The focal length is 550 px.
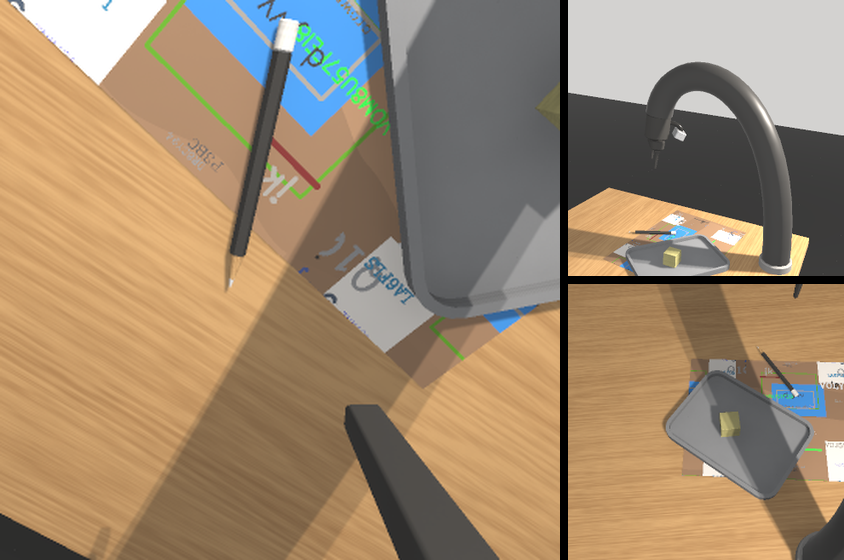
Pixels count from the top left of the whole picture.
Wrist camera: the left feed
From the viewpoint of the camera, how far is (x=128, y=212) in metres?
0.300

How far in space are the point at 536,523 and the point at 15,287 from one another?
40.2 centimetres

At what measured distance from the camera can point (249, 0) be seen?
0.264 metres

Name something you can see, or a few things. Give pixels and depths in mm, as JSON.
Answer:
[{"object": "tray", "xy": [513, 169], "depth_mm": 313}, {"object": "pencil", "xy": [262, 140], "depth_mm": 284}]

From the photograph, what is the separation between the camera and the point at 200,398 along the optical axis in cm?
35.8

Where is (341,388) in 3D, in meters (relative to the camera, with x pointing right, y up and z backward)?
(0.038, -0.070, -0.365)

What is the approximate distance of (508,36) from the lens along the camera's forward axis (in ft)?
0.932

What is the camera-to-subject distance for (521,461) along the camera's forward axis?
406mm

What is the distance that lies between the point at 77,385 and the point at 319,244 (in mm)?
179

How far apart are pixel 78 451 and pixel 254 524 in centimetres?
14.2

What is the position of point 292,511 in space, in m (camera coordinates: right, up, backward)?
(0.007, -0.169, -0.407)

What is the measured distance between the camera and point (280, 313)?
0.338 metres

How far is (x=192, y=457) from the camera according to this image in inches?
14.87

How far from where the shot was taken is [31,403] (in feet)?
1.134
